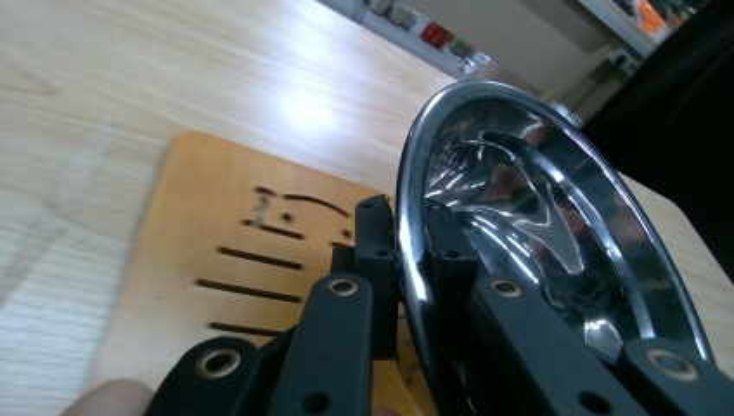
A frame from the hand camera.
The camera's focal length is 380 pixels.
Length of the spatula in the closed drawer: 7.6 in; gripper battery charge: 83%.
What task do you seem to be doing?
I seem to be gripping a metal bowl by its rim, either to lift it or set it down.
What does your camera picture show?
It shows a black gripper holding the rim of a shiny metal bowl over a slotted wooden board on a light wood-grain table.
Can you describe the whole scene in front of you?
A shiny metal bowl is tipped up on its side, with its rim between the black jaws of my gripper. Beneath it is a tan wooden board with dark slots cut through it, resting on a pale wood-grain table. Some blurry shelves or clutter can be seen in the background, and a fingertip shows at the bottom edge.
Give me the range from the camera to the spot at pixel (179, 103).
182 mm
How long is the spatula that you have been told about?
7.6 in
